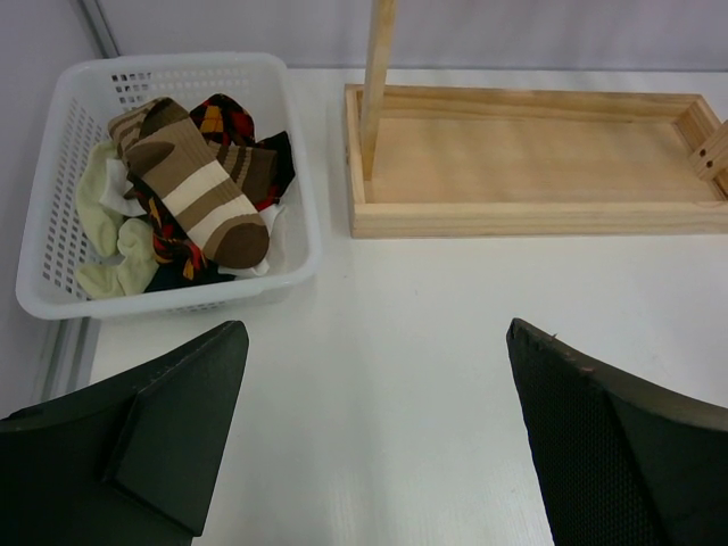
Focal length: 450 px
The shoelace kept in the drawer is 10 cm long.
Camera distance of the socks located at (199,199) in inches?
19
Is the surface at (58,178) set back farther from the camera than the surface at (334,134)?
No
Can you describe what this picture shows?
A gripper's two dark fingers reach over a white surface, with a white plastic basket of socks at the upper left and a shallow wooden tray with an upright post at the upper right.
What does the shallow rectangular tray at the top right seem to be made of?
Light-coloured wood.
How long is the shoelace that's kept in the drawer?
The shoelace is 10 cm long.
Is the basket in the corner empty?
No, the basket has several socks in it.
